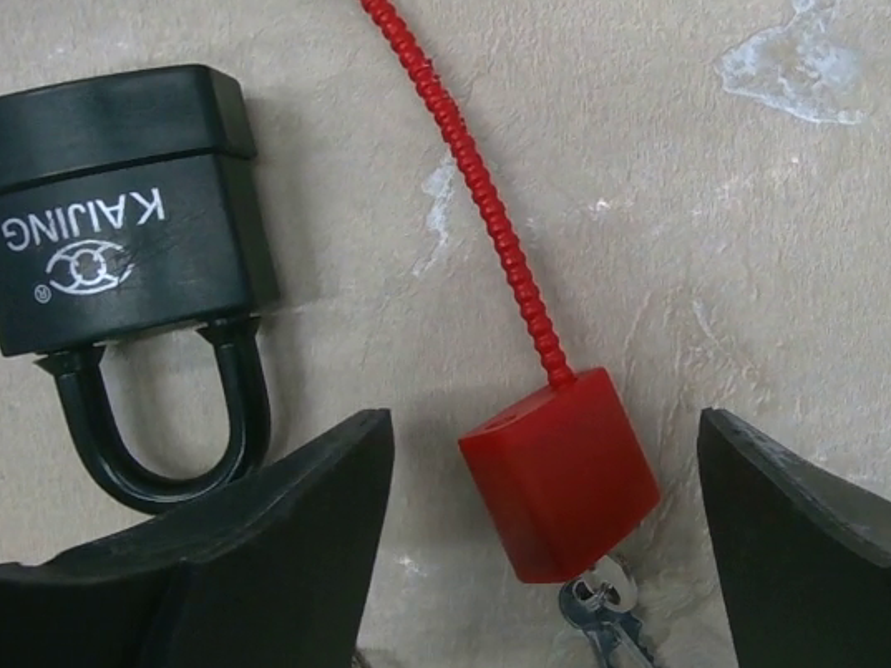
L/R offset to the black padlock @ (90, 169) from the tips?
Left 0.083 m
Is the black padlock beyond where the jaws end up after a 0.016 m advance along their pointing direction? (Y/N)
Y
